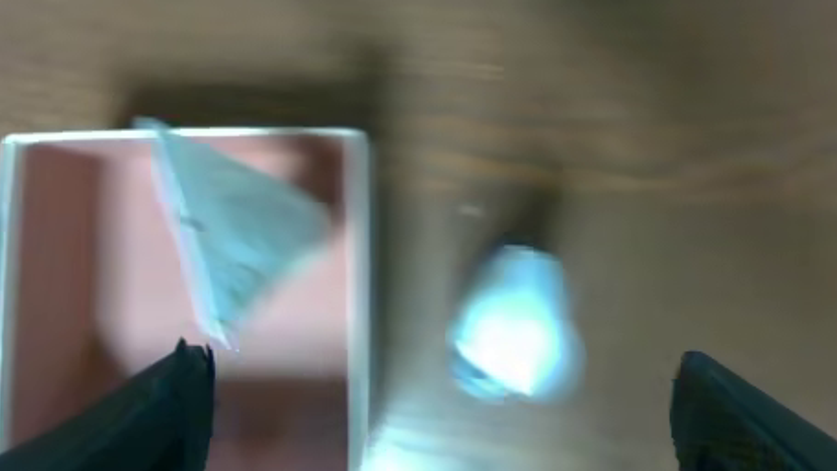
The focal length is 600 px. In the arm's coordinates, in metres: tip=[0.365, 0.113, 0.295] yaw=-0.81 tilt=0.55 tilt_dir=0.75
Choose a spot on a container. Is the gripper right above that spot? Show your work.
Container: at (91, 306)
Going straight down, the gripper lands at: (440, 286)
Offset right in the image ≈ -0.234 m
Offset up in the image ≈ -0.014 m
Image right, in the arm's axes = (cos(yaw), sin(yaw)) = (cos(-0.81), sin(-0.81)) = (0.689, -0.724)
Image up, in the arm's axes = (-sin(yaw), cos(yaw)) = (0.724, 0.689)
Move = offset right × image right + offset up × image up = -0.234 × (0.689, -0.724) + (-0.014) × (0.724, 0.689) = (-0.171, 0.160) m
Target = tip + move = (0.365, 0.113) + (-0.171, 0.160) = (0.194, 0.273) m
Length of the move = √((-0.171)² + 0.160²) = 0.234 m
Lined up (within 0.02 m)? 0.234 ≥ 0.02, so no
